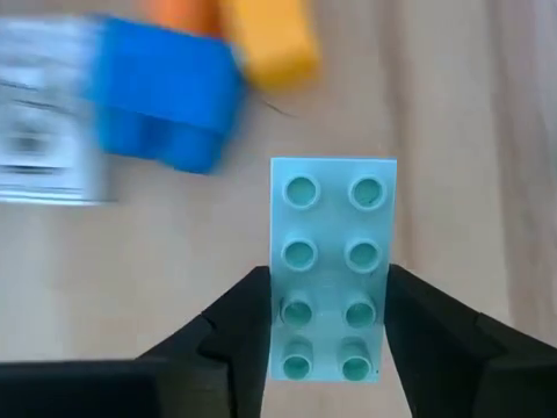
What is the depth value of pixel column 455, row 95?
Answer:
around 0.175m
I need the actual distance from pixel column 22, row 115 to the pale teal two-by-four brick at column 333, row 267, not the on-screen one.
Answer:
around 0.179m
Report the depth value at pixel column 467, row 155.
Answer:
around 0.175m
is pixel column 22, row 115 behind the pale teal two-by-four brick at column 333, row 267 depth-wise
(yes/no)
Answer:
yes
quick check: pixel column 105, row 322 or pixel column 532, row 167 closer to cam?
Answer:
pixel column 532, row 167
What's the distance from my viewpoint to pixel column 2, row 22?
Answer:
around 0.189m
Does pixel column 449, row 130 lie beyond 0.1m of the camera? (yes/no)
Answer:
yes
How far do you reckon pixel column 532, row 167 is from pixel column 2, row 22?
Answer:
around 0.266m
